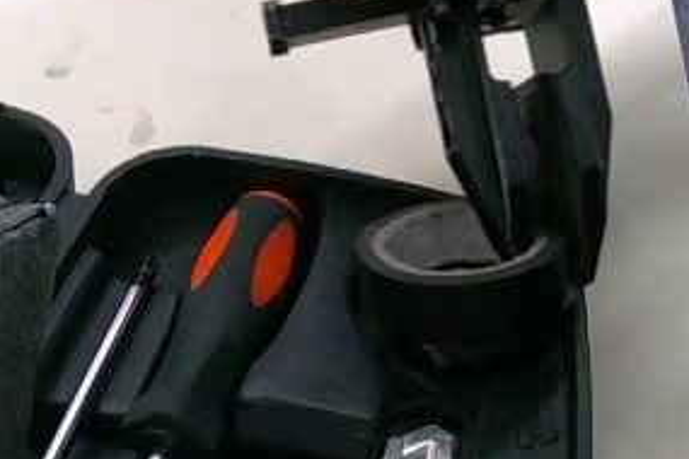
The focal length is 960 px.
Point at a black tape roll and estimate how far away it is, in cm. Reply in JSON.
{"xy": [446, 300], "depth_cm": 22.6}
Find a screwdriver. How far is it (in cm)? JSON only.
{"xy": [240, 295], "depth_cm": 24.3}
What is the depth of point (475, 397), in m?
0.234
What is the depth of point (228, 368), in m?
0.231
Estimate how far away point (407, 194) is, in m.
0.267
